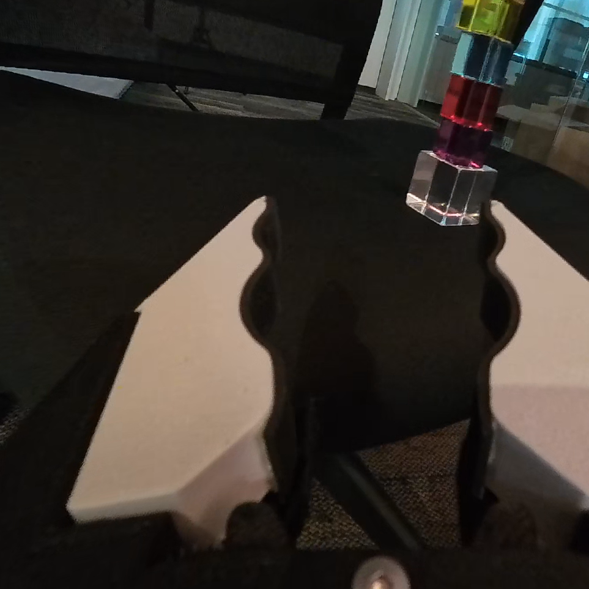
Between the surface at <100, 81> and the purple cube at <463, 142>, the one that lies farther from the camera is the surface at <100, 81>.
